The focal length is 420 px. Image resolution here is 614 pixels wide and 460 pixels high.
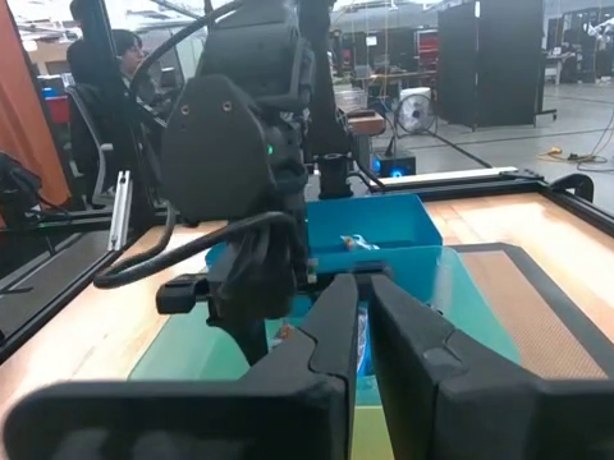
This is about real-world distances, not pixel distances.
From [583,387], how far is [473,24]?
5760 millimetres

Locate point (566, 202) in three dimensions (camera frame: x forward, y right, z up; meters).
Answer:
(0.641, 0.423, 0.045)

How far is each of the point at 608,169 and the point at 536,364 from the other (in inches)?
173.90

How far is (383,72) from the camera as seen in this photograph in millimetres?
4957

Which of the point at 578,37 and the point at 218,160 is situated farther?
the point at 578,37

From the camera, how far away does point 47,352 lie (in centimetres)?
44.9

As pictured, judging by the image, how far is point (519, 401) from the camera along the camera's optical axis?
0.038m

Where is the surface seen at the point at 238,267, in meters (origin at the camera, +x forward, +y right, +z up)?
(0.246, -0.040, -0.022)

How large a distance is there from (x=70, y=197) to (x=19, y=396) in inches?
135.37

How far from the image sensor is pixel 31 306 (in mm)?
544

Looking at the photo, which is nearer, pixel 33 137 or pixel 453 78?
pixel 33 137

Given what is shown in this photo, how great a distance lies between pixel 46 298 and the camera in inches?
22.02

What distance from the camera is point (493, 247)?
0.544 m

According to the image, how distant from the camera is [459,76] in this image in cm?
508.5

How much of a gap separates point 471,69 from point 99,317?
5.512m

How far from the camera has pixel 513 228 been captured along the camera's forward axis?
0.592m

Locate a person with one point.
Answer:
(132,58)

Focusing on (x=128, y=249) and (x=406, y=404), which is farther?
(x=128, y=249)
